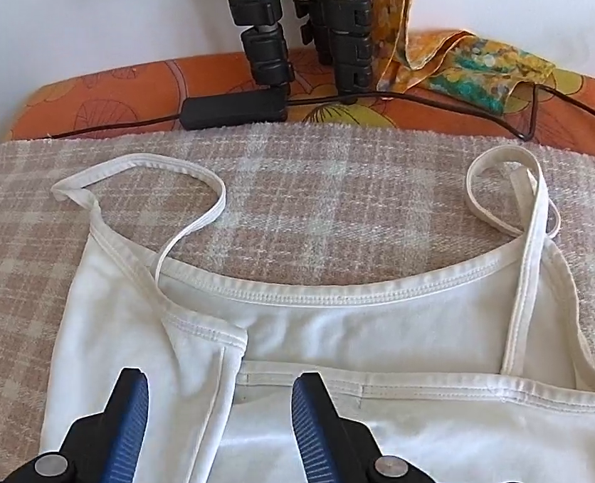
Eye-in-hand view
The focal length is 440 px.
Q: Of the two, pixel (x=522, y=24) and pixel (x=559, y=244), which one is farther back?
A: pixel (x=522, y=24)
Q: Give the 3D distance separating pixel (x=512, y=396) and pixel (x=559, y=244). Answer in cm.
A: roughly 8.3 cm
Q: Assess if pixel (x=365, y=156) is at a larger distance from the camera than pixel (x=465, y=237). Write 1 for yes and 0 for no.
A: 1
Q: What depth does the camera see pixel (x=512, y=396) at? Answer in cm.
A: roughly 16.1 cm
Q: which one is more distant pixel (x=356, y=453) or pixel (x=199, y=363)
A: pixel (x=199, y=363)
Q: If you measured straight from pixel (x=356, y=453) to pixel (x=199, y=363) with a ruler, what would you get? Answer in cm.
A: roughly 11.9 cm
